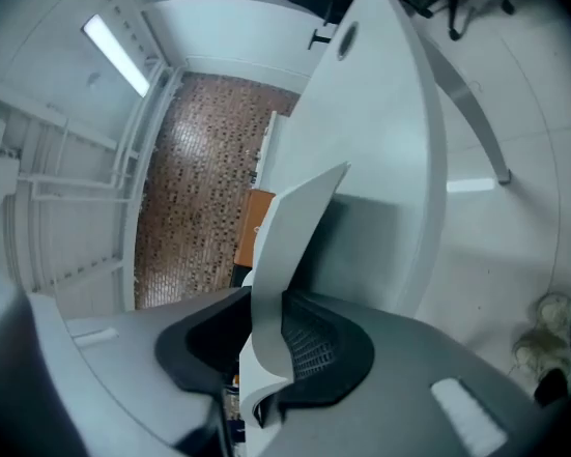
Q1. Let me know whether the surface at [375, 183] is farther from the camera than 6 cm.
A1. yes

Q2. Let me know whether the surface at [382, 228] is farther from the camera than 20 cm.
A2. no

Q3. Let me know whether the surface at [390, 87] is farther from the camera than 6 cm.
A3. yes

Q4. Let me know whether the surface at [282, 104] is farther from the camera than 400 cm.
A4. no

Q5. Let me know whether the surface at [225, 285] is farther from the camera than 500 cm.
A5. no

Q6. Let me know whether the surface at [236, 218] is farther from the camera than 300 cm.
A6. no

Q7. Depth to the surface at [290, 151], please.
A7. around 37.8 cm

